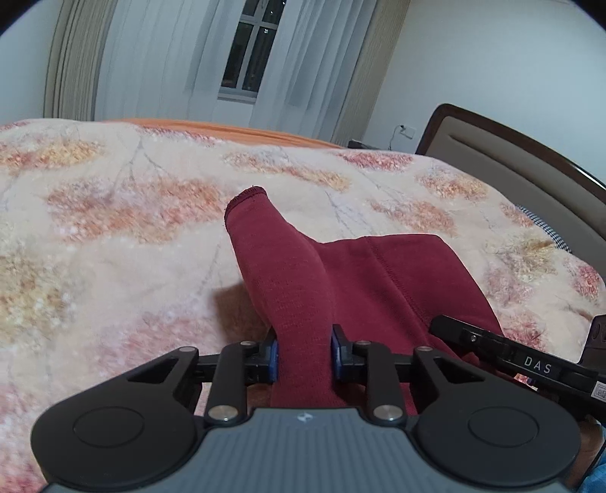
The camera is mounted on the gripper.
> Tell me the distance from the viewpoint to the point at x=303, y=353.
That's 4.8 inches.
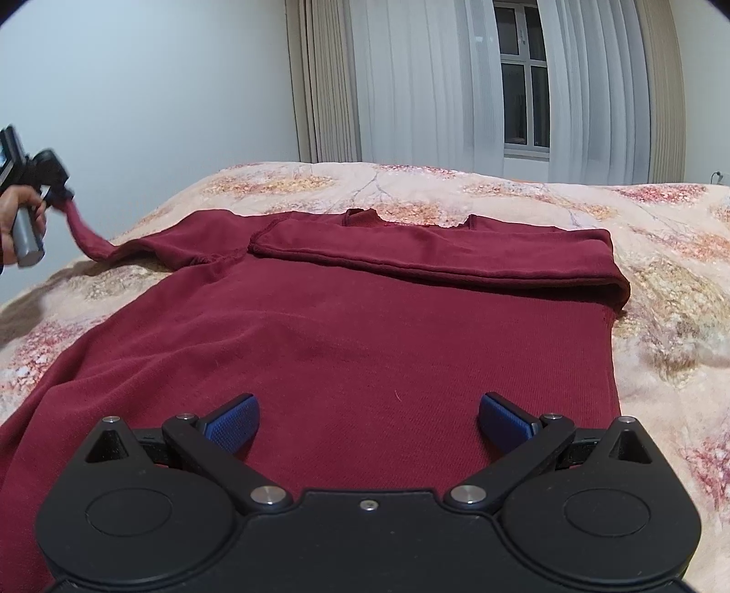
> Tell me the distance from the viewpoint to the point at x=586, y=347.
That's 7.2 inches.
